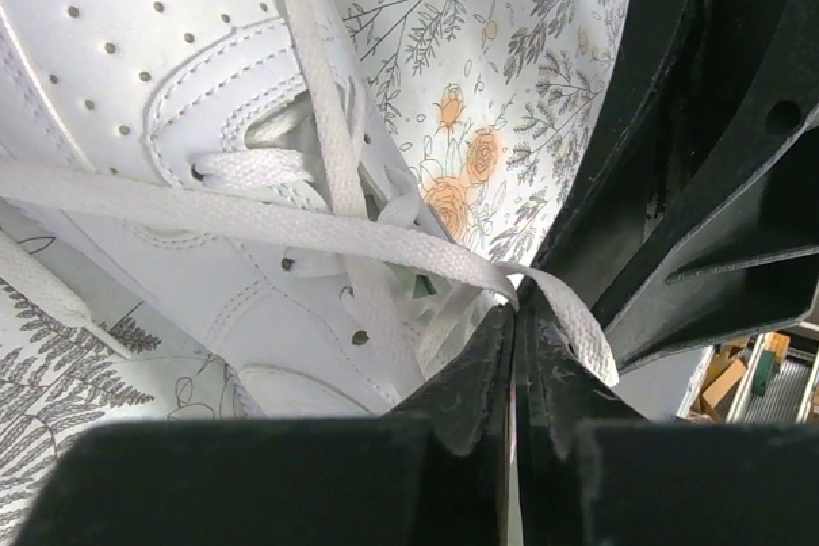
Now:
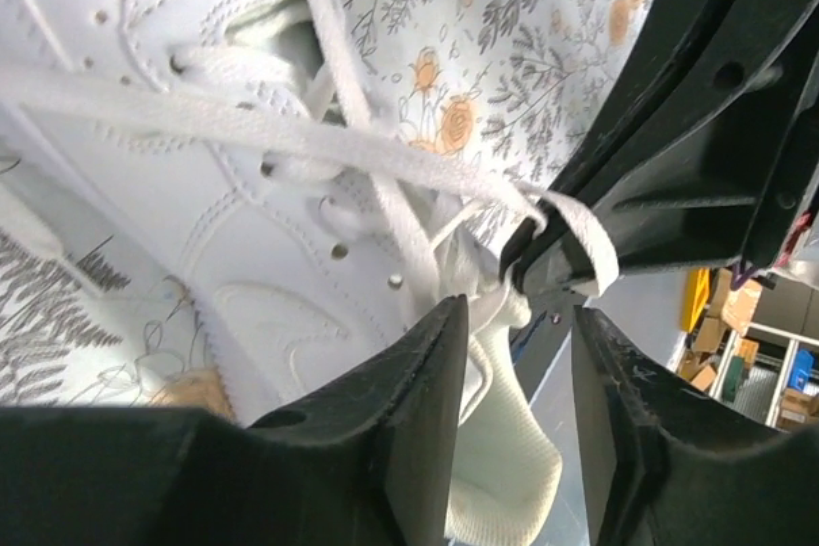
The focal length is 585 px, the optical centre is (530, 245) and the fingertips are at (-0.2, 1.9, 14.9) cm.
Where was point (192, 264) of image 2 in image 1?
[219, 344]
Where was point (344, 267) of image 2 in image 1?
[365, 352]
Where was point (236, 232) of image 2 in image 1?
[260, 319]
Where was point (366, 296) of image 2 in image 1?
[386, 380]
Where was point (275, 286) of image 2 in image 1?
[298, 371]
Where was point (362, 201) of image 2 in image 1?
[380, 291]
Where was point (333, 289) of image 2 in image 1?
[355, 373]
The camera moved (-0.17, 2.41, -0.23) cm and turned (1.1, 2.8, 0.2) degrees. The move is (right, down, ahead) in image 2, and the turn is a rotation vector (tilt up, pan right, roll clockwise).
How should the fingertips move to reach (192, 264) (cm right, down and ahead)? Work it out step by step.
Match in image 1: (219, 344)
Lens distortion: small
Without the rotation = (219, 344) rotated by (-1.1, -2.8, -0.2) degrees = (181, 360)
Disparity in y = 360 − 264 = 96 px
Pixels from centre = 360 − 245 = 115 px
Depth = (focal length × move down − pixels from centre × move ahead) ÷ disparity = (585 × 2.41 − 115 × (-0.23)) ÷ 96 = (1409.85 − (-26.45)) ÷ 96 = 1436.3 ÷ 96 = 15.0 cm
Right of the camera = (x − centre x) × depth ÷ focal length = (192 − 530) × 15.0 ÷ 585 = -8.7 cm
Down from the camera = (y − centre y) × depth ÷ focal length = (264 − 245) × 15.0 ÷ 585 = 0.5 cm
From the fingertips = (right, down, depth) − fingertips = (-8.7, 0.5, 15.0) − (-0.2, 1.9, 14.9) = (-8.5, -1.4, 0.1) cm
Would the fingertips close on that exact spot? no
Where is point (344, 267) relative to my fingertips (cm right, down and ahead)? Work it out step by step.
Match in image 1: (365, 352)
Lens distortion: small
Without the rotation = (365, 352) rotated by (-1.1, -2.8, -0.2) degrees = (333, 366)
Disparity in y = 366 − 267 = 99 px
Pixels from centre = 366 − 245 = 121 px
Depth = (focal length × move down − pixels from centre × move ahead) ÷ disparity = (585 × 2.41 − 121 × (-0.23)) ÷ 99 = (1409.85 − (-27.83)) ÷ 99 = 1437.68 ÷ 99 = 14.5 cm
Right of the camera = (x − centre x) × depth ÷ focal length = (344 − 530) × 14.5 ÷ 585 = -4.6 cm
Down from the camera = (y − centre y) × depth ÷ focal length = (267 − 245) × 14.5 ÷ 585 = 0.5 cm
From the fingertips = (right, down, depth) − fingertips = (-4.6, 0.5, 14.5) − (-0.2, 1.9, 14.9) = (-4.4, -1.4, -0.4) cm
Would the fingertips close on that exact spot? maybe
